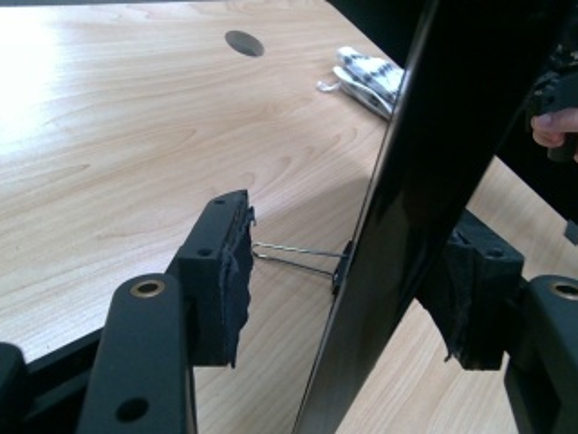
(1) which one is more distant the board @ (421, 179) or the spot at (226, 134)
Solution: That would be the spot at (226, 134).
